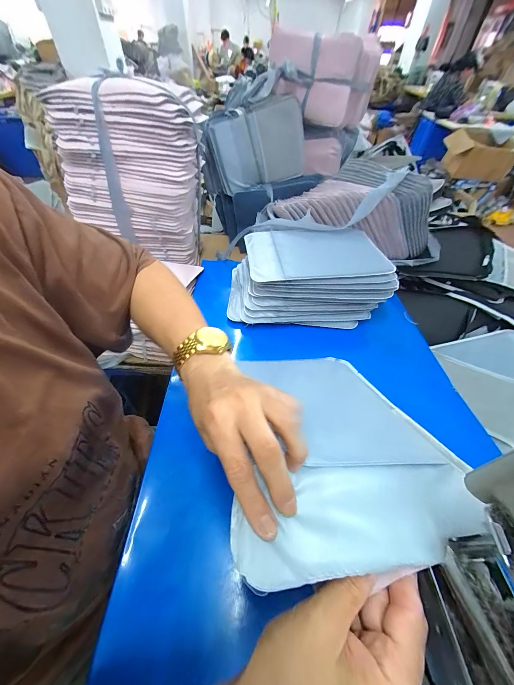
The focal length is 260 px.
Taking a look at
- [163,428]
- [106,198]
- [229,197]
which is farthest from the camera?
[229,197]

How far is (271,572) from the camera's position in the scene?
0.166 metres

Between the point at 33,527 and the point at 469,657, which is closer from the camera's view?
the point at 469,657

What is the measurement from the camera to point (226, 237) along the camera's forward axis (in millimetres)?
1168

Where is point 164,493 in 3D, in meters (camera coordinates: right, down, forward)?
(-0.130, 0.213, 0.367)

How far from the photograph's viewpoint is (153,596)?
29.3cm

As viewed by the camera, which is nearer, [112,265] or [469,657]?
[469,657]

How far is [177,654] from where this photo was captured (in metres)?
0.252

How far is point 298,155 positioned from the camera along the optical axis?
93.8 centimetres

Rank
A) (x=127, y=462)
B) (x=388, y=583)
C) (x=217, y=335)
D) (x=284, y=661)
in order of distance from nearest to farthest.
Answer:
(x=284, y=661)
(x=388, y=583)
(x=217, y=335)
(x=127, y=462)

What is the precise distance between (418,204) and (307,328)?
0.429 meters

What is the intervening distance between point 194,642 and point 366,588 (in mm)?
208

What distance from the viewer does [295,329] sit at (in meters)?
0.612

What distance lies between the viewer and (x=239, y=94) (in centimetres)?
97.3

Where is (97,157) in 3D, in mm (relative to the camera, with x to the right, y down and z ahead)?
(-390, -452, 637)

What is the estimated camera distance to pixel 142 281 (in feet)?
1.096

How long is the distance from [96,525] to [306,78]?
1.308m

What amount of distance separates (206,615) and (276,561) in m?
0.191

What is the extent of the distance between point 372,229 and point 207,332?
0.623 metres

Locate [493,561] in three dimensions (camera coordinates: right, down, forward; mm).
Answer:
(165, 153, 181)

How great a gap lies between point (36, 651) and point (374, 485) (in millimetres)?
390

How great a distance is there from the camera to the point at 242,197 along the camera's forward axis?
99.1cm

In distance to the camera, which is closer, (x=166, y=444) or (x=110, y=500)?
(x=110, y=500)
